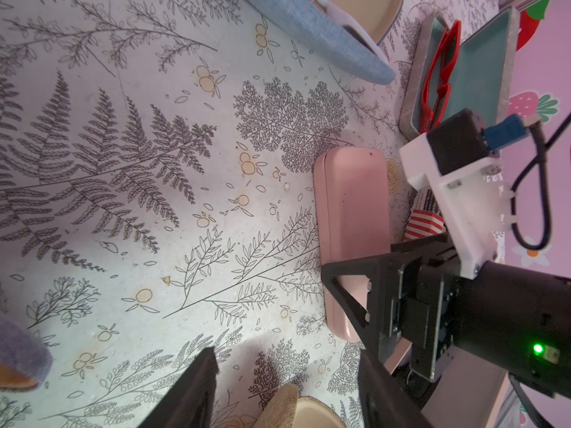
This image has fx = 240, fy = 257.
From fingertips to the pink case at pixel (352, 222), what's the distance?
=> approx 133 millimetres
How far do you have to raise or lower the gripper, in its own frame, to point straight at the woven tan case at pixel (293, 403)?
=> Down: 87 millimetres.
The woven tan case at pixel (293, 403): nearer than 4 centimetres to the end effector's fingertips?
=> No.
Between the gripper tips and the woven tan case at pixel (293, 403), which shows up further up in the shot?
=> The gripper tips.
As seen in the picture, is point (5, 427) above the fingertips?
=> No.
